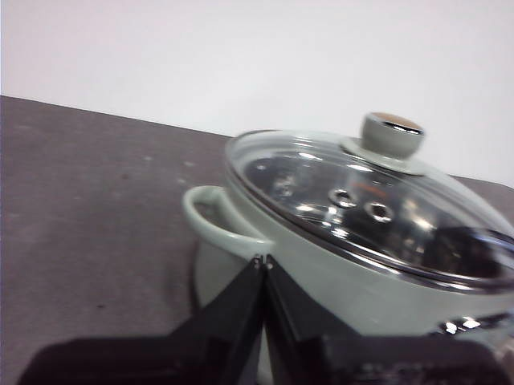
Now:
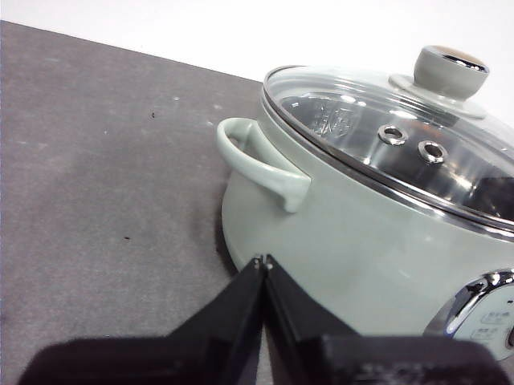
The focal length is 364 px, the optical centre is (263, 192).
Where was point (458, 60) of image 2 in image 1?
[395, 126]
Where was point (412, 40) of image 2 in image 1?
[367, 93]
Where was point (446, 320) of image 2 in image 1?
hidden
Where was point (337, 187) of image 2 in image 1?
[299, 249]
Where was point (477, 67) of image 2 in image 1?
[413, 131]
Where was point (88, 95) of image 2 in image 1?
[60, 161]
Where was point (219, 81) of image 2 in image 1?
[190, 138]
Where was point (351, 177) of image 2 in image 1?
[310, 240]
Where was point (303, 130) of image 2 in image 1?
[263, 198]
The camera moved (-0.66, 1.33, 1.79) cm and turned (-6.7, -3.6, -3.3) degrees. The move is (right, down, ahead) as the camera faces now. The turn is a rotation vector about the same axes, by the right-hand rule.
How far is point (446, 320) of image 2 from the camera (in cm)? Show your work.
Match in image 1: hidden, so can't triangulate
Estimated depth ≈ 20.3 cm
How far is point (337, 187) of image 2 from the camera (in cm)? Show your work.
Match in image 1: (299, 249)
Lens distortion: small
Without the rotation = (299, 249) rotated by (6.7, 3.6, 3.3) degrees = (320, 209)
Parallax in y = 209 - 187 = 22 px
Pixels from centre = 209 - 192 = 17 px
Depth = (focal length * move down - pixels from centre * move ahead) / parallax = (364 * 1.33 - 17 * 1.79) / 22 = (484.12 - 30.43) / 22 = 453.69 / 22 = 20.6 cm
